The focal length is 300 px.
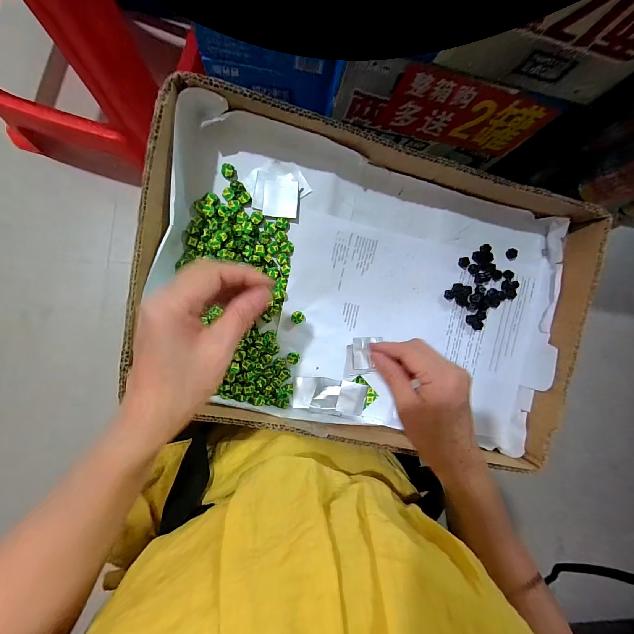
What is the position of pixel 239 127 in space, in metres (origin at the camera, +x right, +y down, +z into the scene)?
(-0.097, -0.239, 0.379)

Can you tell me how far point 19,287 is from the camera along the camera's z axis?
0.624 metres

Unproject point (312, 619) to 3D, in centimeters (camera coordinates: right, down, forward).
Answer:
(-0.2, 12.9, 12.8)

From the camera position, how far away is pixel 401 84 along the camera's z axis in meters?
0.361

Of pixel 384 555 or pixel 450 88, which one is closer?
pixel 384 555

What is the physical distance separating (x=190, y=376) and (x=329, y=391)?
7.20 inches

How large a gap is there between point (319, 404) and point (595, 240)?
33.5 centimetres

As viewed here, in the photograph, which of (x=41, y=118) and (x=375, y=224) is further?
(x=41, y=118)

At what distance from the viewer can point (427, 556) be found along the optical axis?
0.538ft

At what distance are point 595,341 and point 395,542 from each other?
3.818 feet

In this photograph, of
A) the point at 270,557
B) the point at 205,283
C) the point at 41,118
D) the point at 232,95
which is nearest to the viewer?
the point at 270,557

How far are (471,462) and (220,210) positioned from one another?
0.311 meters

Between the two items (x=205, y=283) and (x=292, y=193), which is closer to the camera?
(x=205, y=283)

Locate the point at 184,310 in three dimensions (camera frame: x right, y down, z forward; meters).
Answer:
(-0.079, -0.004, 0.179)

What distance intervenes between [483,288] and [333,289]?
17.5 cm

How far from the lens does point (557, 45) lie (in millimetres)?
291

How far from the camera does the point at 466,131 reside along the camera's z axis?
1.357 ft

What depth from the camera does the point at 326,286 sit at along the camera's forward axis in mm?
324

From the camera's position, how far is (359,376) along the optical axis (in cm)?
34.4

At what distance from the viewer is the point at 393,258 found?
0.335m

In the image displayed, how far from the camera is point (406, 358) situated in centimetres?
25.9

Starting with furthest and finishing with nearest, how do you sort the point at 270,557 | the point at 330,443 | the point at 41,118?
the point at 41,118, the point at 330,443, the point at 270,557

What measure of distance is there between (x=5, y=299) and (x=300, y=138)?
683 millimetres
